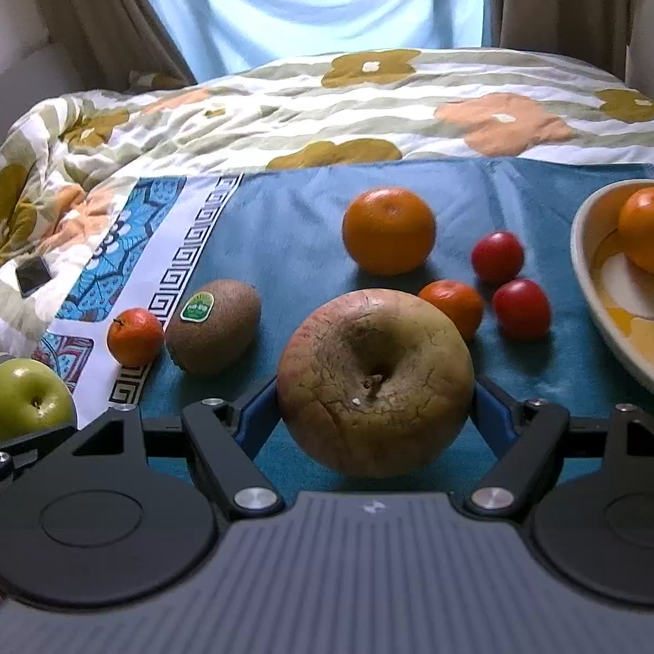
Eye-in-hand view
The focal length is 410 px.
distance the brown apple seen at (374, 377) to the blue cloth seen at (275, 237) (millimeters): 203
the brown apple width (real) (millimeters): 60
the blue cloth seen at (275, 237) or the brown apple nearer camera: brown apple
